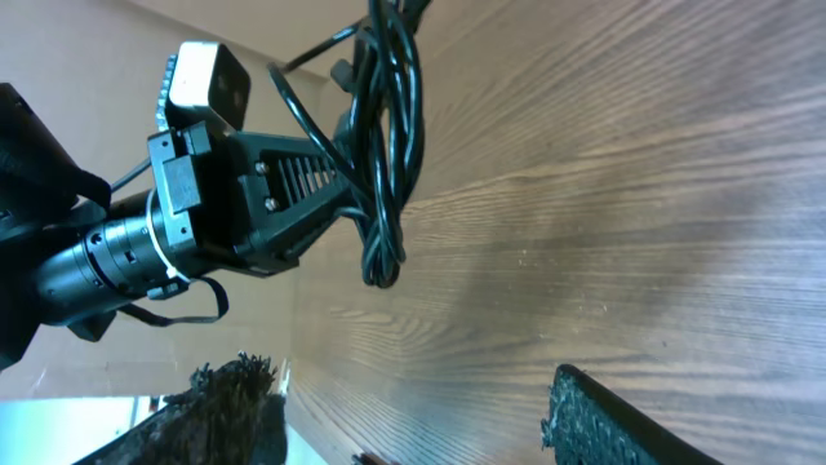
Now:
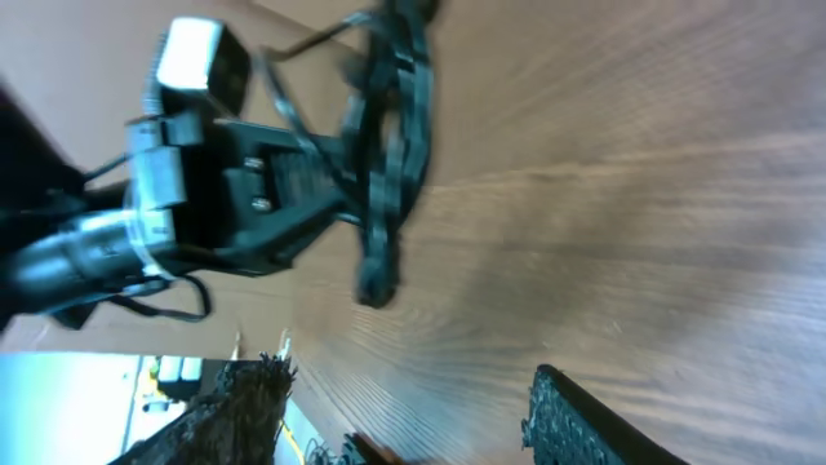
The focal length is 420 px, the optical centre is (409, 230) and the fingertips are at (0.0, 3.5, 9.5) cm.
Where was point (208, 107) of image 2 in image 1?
[213, 122]
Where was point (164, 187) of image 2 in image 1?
[183, 192]
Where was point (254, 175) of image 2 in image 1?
[264, 178]
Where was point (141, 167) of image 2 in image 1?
[161, 176]
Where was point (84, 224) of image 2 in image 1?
[108, 232]
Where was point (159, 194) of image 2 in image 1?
[179, 199]
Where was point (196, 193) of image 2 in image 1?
[210, 198]
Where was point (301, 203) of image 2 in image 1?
[307, 200]
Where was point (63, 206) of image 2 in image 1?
[86, 217]
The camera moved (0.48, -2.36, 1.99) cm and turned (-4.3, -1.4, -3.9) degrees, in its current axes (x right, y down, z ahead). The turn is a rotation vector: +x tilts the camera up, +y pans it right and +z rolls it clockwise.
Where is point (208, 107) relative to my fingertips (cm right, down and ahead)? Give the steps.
Same point in image 1: (213, 122)
Lens distortion: small
Without the rotation = (213, 122) rotated by (4.3, 1.4, 3.9) degrees = (230, 76)
Disparity in y = 76 - 107 = -31 px
Pixels from centre = 76 - 230 = -154 px
Depth = (focal length * move down - pixels from centre * move ahead) / disparity = (420 * (-2.36) - (-154) * 1.99) / (-31) = (-991.2 - (-306.46)) / (-31) = -684.74 / (-31) = 22.1 cm
Right of the camera = (x - centre x) * depth / focal length = (208 - 409) * 22.1 / 420 = -10.6 cm
Down from the camera = (y - centre y) * depth / focal length = (107 - 230) * 22.1 / 420 = -6.5 cm
From the fingertips = (right, down, depth) - fingertips = (-10.6, -6.5, 22.1) - (0.0, 3.5, 9.5) = (-10.6, -10.0, 12.6) cm
If I closed now, would that point be between the fingertips? no
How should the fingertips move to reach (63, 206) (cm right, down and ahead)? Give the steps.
Same point in image 1: (86, 217)
Lens distortion: small
Without the rotation = (86, 217) rotated by (4.3, 1.4, 3.9) degrees = (103, 164)
Disparity in y = 164 - 206 = -42 px
Pixels from centre = 164 - 230 = -66 px
Depth = (focal length * move down - pixels from centre * move ahead) / disparity = (420 * (-2.36) - (-66) * 1.99) / (-42) = (-991.2 - (-131.34)) / (-42) = -859.86 / (-42) = 20.5 cm
Right of the camera ≈ -17.1 cm
Down from the camera ≈ -1.2 cm
From the fingertips = (right, down, depth) - fingertips = (-17.1, -1.2, 20.5) - (0.0, 3.5, 9.5) = (-17.1, -4.7, 11.0) cm
If I closed now, would that point be between the fingertips? no
